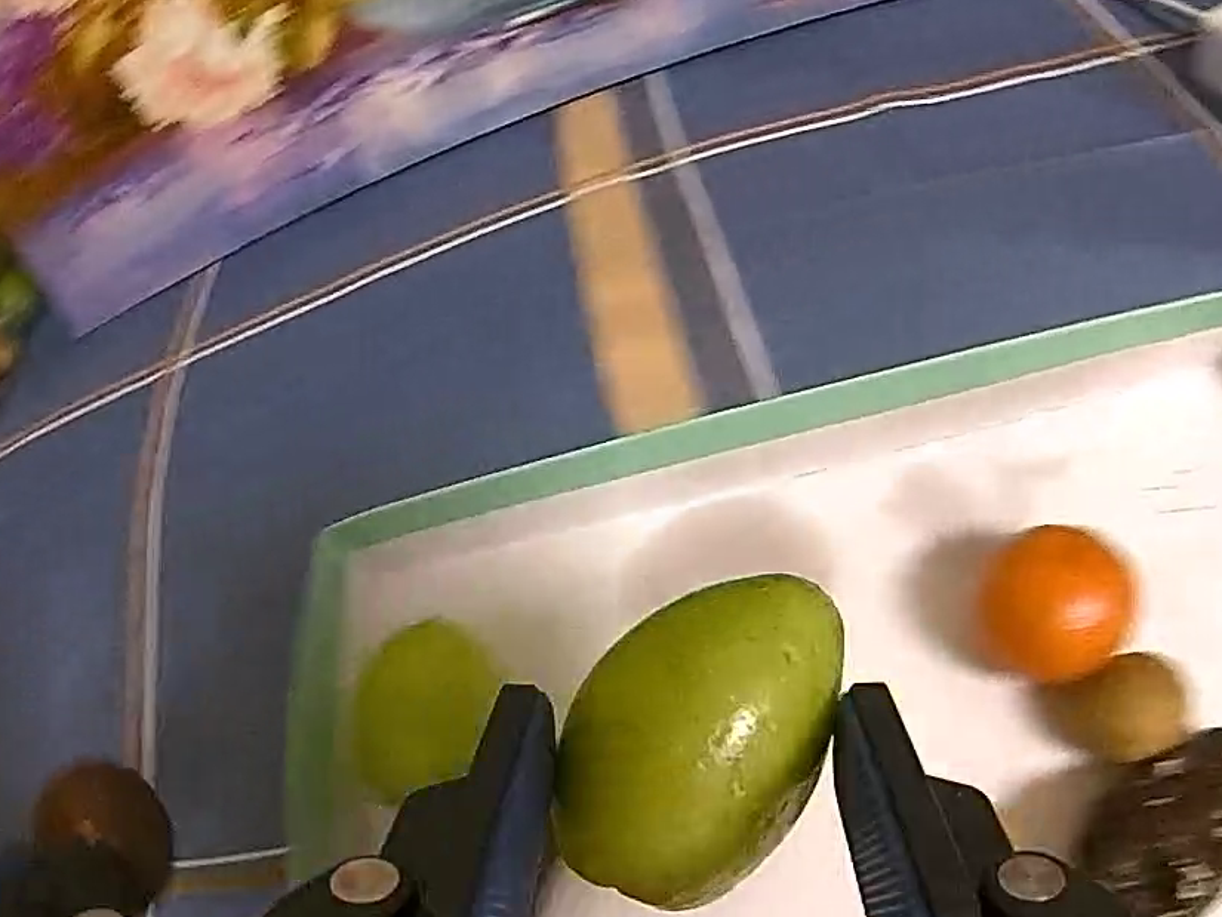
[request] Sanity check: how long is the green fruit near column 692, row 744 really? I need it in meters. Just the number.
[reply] 0.048
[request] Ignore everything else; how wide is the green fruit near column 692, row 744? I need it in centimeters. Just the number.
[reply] 3.4
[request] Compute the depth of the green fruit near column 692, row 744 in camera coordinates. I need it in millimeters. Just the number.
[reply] 110
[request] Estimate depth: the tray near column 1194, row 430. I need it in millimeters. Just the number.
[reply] 228
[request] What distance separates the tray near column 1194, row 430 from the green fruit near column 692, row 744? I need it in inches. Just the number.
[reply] 7.5
